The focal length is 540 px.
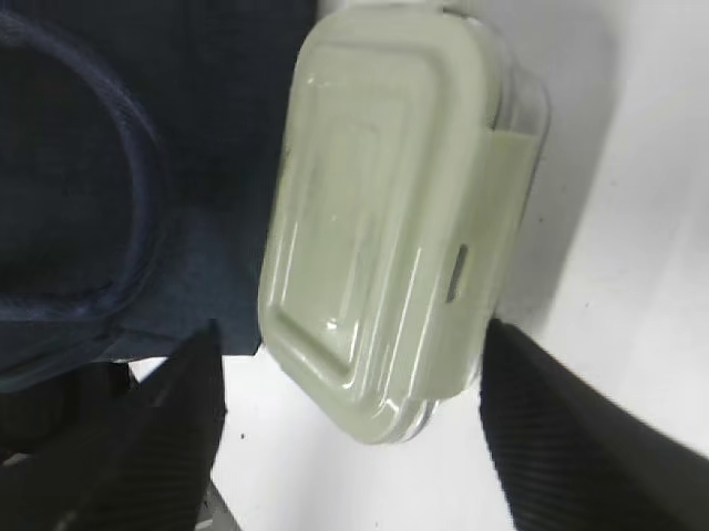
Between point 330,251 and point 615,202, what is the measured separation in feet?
0.321

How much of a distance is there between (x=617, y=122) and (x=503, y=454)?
4.87 inches

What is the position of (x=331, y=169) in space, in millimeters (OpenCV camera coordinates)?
(-9, -28, 197)

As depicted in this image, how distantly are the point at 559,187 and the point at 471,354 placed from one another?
0.069 m

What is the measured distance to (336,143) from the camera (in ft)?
0.638

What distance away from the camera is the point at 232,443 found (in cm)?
40.6

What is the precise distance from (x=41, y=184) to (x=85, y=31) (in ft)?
0.220

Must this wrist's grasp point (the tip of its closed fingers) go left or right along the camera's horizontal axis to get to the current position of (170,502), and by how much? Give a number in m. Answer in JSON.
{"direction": "left", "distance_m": 0.029}

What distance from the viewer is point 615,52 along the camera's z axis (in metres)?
0.181

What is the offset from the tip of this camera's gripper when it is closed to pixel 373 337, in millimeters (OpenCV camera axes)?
(7, 5, 57)

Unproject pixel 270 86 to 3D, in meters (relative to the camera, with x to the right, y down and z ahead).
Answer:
(-0.046, -0.085, 0.291)

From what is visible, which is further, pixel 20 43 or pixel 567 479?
pixel 20 43

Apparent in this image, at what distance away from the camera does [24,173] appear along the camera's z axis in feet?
0.732

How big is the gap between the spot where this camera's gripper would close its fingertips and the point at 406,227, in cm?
5.9

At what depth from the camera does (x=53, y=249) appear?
0.237 m

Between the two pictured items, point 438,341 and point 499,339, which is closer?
point 499,339

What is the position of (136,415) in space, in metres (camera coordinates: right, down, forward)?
(-0.033, 0.025, 0.082)

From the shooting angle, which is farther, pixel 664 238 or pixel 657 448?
pixel 664 238

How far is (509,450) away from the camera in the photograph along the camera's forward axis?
0.104 m

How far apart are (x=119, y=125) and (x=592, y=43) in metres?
0.171

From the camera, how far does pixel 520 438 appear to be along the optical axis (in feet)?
0.321

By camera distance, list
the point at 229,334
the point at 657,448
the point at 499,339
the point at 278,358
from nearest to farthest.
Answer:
the point at 657,448 → the point at 499,339 → the point at 278,358 → the point at 229,334

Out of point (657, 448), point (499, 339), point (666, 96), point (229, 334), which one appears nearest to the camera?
point (657, 448)

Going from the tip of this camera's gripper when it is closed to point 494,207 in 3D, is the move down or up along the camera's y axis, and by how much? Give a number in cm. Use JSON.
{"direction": "up", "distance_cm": 3.7}

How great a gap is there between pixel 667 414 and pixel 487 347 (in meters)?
0.093

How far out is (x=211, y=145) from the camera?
26.6 centimetres

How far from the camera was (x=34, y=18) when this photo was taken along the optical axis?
8.28 inches
